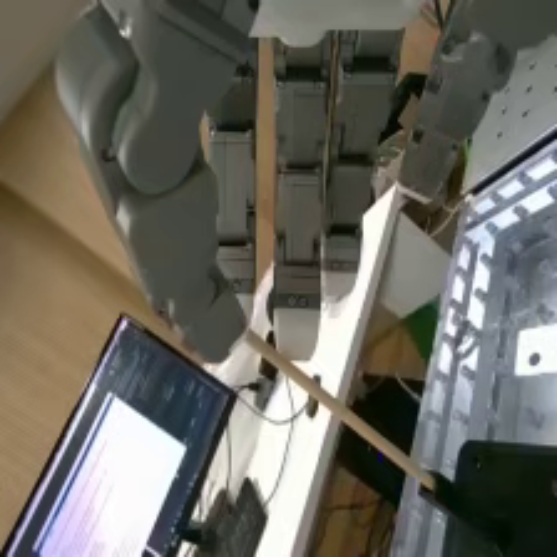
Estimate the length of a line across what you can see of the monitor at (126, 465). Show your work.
True span ≈ 32.1 cm
Edge pixels: (63, 434), (194, 500)
Apparent span = √((194 − 63)² + (500 − 434)²) = 147 px
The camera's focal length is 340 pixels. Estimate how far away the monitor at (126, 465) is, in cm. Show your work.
Depth = focal length × true span / apparent span = 340 × 32.1 / 147 = 74.2 cm
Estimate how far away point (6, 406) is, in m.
2.158
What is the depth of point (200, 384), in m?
0.829
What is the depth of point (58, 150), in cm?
243.0
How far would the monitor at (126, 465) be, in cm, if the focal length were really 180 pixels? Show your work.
Depth = focal length × true span / apparent span = 180 × 32.1 / 147 = 39.3 cm
